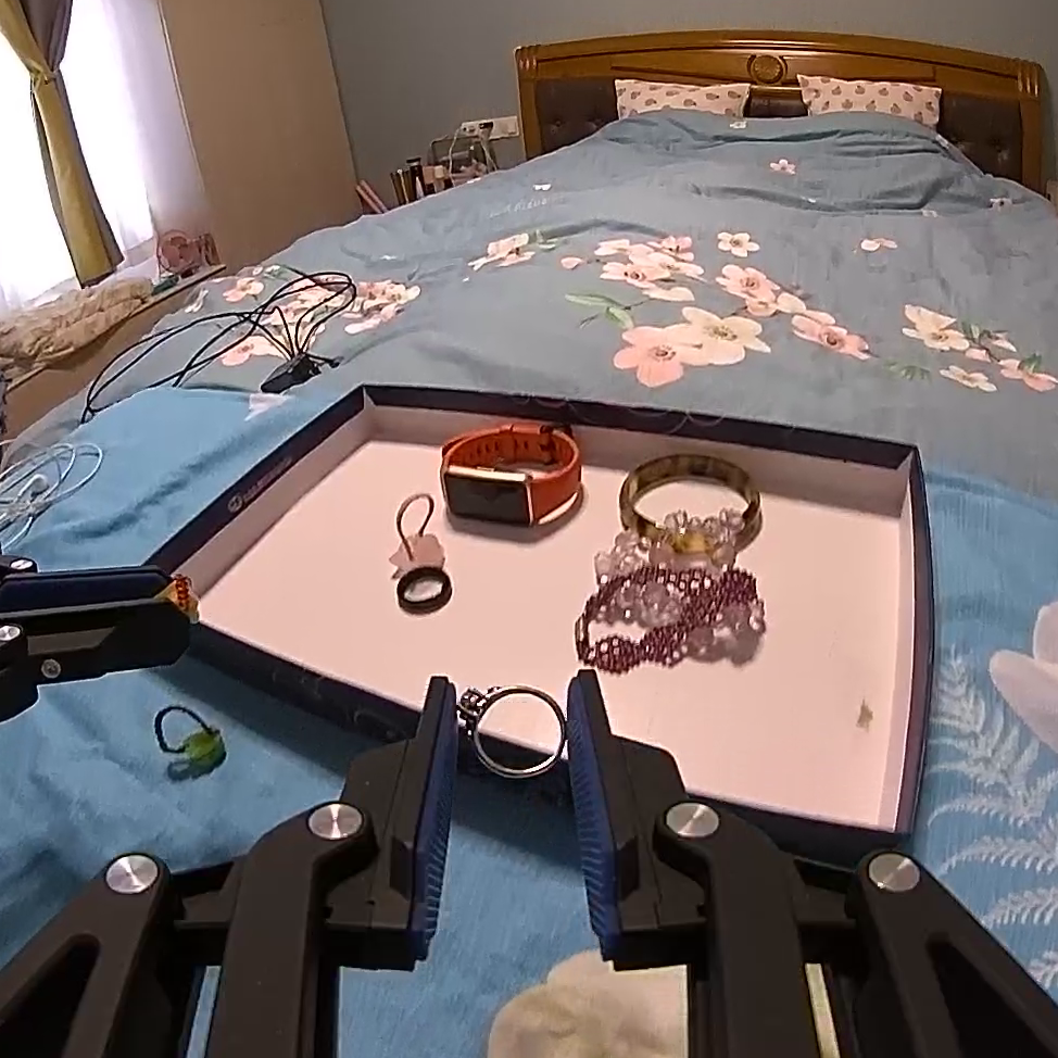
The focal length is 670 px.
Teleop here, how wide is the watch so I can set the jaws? Around 6.1 centimeters
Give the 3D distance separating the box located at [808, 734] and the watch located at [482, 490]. Around 16.8 centimeters
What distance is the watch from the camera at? Around 29.1 centimeters
